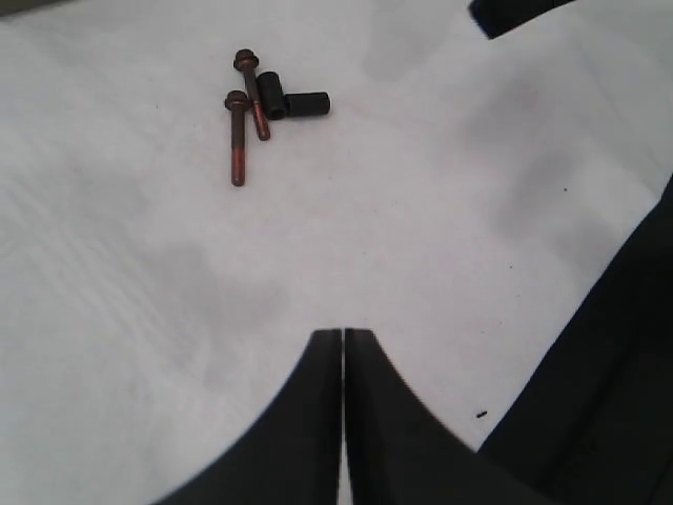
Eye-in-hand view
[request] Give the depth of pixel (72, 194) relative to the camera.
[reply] about 34.0cm
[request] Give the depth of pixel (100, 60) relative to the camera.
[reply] about 38.2cm
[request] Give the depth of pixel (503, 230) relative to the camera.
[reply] about 41.2cm
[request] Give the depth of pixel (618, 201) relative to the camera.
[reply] about 45.4cm
